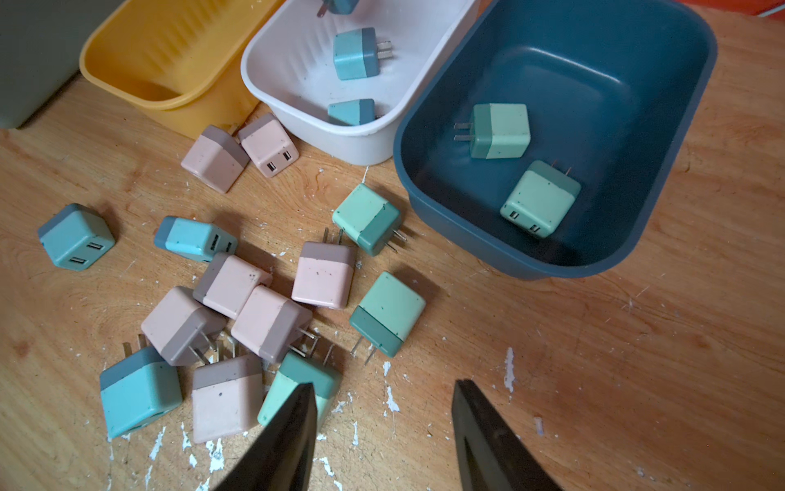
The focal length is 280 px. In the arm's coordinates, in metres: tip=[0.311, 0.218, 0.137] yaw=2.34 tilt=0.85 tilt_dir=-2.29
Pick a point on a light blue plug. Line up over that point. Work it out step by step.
Light blue plug: at (194, 239)
Going straight down, the gripper lands at: (400, 376)
Offset right in the image: about -0.161 m
Offset up in the image: about 0.091 m
Image right, in the arm's axes = (cos(yaw), sin(yaw)) = (cos(2.34), sin(2.34)) = (-0.696, 0.718)
Image up, in the arm's axes = (-sin(yaw), cos(yaw)) = (-0.718, -0.696)
Move = offset right * image right + offset up * image up = -0.161 * (-0.696, 0.718) + 0.091 * (-0.718, -0.696) = (0.047, -0.179) m
Target = tip + move = (0.311, 0.218) + (0.047, -0.179) = (0.358, 0.039) m
Distance to move = sqrt(0.047^2 + (-0.179)^2) = 0.185 m
Lined up before the move (within 0.02 m)? 0.185 >= 0.02, so no
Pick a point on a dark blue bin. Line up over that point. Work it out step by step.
Dark blue bin: at (606, 65)
Going straight down, the gripper lands at: (400, 376)
Offset right in the image: about 0.205 m
Offset up in the image: about 0.259 m
Image right, in the arm's axes = (cos(yaw), sin(yaw)) = (cos(2.34), sin(2.34)) = (-0.696, 0.718)
Image up, in the arm's axes = (-sin(yaw), cos(yaw)) = (-0.718, -0.696)
Move = offset right * image right + offset up * image up = 0.205 * (-0.696, 0.718) + 0.259 * (-0.718, -0.696) = (-0.329, -0.033) m
Target = tip + move = (0.311, 0.218) + (-0.329, -0.033) = (-0.018, 0.185) m
Distance to move = sqrt((-0.329)^2 + (-0.033)^2) = 0.331 m
Lined up before the move (within 0.02 m)? 0.331 >= 0.02, so no
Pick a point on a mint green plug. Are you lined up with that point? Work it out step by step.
Mint green plug: at (541, 200)
Going straight down, the gripper lands at: (400, 376)
Offset right in the image: about 0.111 m
Offset up in the image: about 0.118 m
Image right, in the arm's axes = (cos(yaw), sin(yaw)) = (cos(2.34), sin(2.34)) = (-0.696, 0.718)
Image up, in the arm's axes = (-sin(yaw), cos(yaw)) = (-0.718, -0.696)
Move = offset right * image right + offset up * image up = 0.111 * (-0.696, 0.718) + 0.118 * (-0.718, -0.696) = (-0.162, -0.002) m
Target = tip + move = (0.311, 0.218) + (-0.162, -0.002) = (0.149, 0.216) m
Distance to move = sqrt((-0.162)^2 + (-0.002)^2) = 0.162 m
Lined up (within 0.02 m)? 0.162 >= 0.02, so no
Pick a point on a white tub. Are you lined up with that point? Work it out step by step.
White tub: at (287, 68)
Going straight down, the gripper lands at: (400, 376)
Offset right in the image: about -0.115 m
Offset up in the image: about 0.277 m
Image right, in the arm's axes = (cos(yaw), sin(yaw)) = (cos(2.34), sin(2.34)) = (-0.696, 0.718)
Image up, in the arm's axes = (-sin(yaw), cos(yaw)) = (-0.718, -0.696)
Move = offset right * image right + offset up * image up = -0.115 * (-0.696, 0.718) + 0.277 * (-0.718, -0.696) = (-0.119, -0.275) m
Target = tip + move = (0.311, 0.218) + (-0.119, -0.275) = (0.192, -0.057) m
Distance to move = sqrt((-0.119)^2 + (-0.275)^2) = 0.300 m
Lined up (within 0.02 m)? 0.300 >= 0.02, so no
